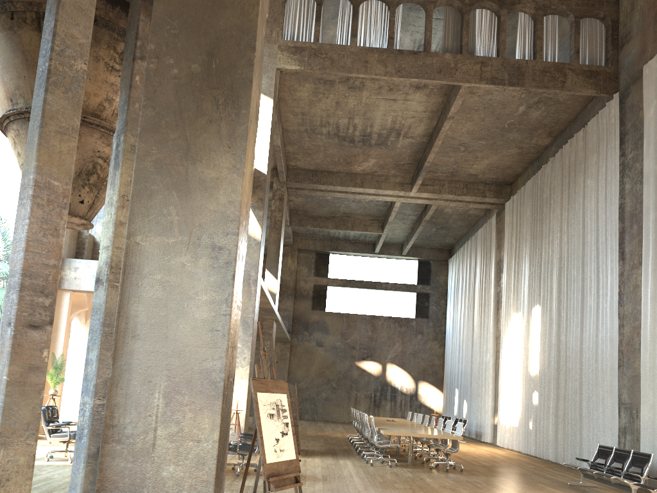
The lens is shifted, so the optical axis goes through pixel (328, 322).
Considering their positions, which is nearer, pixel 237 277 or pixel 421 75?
pixel 237 277

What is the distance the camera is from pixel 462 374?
2459 cm

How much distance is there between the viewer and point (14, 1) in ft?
23.4

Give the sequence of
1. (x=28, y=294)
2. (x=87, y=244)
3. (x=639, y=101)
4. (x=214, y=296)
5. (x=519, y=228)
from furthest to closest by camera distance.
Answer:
(x=519, y=228) > (x=87, y=244) > (x=639, y=101) > (x=214, y=296) > (x=28, y=294)

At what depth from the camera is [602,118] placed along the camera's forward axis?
13.5 m

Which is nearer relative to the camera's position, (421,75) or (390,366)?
(421,75)

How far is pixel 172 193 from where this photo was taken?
218 inches

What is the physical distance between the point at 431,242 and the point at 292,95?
14738 mm

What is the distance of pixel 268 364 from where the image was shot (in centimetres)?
1946

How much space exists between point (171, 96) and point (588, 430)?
1158cm

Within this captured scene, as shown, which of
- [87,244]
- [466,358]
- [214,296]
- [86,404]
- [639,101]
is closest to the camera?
[214,296]

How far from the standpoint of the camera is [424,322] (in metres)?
29.4

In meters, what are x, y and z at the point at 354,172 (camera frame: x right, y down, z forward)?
(0.94, -5.40, 20.34)

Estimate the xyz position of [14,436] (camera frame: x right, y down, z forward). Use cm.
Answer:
(-255, 92, 457)

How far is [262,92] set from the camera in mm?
12946

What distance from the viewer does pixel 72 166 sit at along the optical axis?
4985mm

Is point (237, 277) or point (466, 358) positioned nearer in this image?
point (237, 277)

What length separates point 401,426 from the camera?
13.7 m

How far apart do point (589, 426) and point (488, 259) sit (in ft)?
33.3

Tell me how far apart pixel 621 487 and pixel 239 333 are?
7847 mm

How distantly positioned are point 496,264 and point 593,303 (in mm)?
8161

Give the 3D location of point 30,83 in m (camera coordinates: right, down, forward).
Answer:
(-3.93, -3.15, 7.44)

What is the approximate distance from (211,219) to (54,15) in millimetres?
2184
